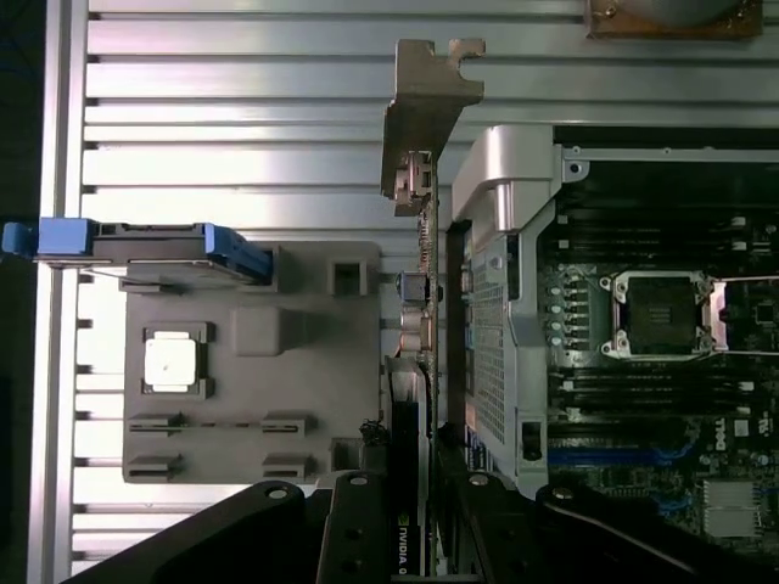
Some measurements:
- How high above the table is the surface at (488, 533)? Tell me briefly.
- It's 32.7 cm up.
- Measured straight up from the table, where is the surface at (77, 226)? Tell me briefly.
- Its height is 16.1 cm.
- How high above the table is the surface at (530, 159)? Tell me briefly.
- It's 16.1 cm up.
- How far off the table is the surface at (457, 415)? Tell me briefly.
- Its height is 0.0 cm.
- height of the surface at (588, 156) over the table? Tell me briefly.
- Its height is 15.7 cm.
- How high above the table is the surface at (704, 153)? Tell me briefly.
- It's 15.4 cm up.
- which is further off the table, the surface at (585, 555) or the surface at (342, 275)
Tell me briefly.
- It's the surface at (585, 555).
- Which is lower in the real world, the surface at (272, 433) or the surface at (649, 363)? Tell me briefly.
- It's the surface at (649, 363).
